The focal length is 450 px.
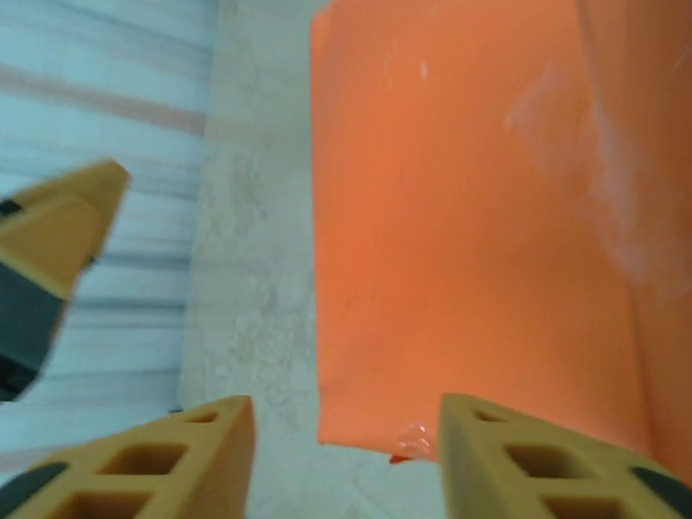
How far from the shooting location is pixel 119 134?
652 millimetres

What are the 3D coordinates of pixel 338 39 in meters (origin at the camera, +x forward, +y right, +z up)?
(0.206, -0.004, 0.103)

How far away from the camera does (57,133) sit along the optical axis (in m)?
0.61

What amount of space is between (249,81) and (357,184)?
0.40 meters

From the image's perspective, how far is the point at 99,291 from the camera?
0.66 metres

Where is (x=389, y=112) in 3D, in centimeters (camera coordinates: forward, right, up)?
(16.9, 1.6, 5.6)

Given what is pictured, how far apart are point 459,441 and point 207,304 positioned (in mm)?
562

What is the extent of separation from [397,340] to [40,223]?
0.476 feet

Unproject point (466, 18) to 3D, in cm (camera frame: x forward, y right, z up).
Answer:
(13.8, 3.8, 7.5)

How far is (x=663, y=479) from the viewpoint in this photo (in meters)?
0.06

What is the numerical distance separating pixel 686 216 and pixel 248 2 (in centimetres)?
58.7

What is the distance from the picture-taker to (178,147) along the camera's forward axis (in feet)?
2.28

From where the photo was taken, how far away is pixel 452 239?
0.14m

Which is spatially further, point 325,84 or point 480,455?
point 325,84

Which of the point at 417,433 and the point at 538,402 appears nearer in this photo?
the point at 538,402

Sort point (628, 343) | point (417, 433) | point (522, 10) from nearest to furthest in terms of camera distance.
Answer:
point (628, 343), point (522, 10), point (417, 433)

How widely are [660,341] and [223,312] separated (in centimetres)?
50.4

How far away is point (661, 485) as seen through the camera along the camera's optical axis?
60 mm

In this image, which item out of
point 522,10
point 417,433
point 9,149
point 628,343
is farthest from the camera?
point 9,149

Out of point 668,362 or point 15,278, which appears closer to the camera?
point 668,362

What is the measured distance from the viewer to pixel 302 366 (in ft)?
1.21

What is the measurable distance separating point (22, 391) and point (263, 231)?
0.29 metres

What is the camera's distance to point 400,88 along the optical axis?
164 mm
